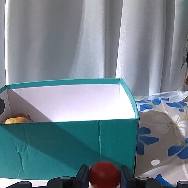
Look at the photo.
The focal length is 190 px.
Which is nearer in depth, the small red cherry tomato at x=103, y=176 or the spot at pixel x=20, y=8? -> The small red cherry tomato at x=103, y=176.
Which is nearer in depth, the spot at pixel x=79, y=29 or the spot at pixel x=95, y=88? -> The spot at pixel x=95, y=88.
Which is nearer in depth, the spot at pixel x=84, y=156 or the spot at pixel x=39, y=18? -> The spot at pixel x=84, y=156.
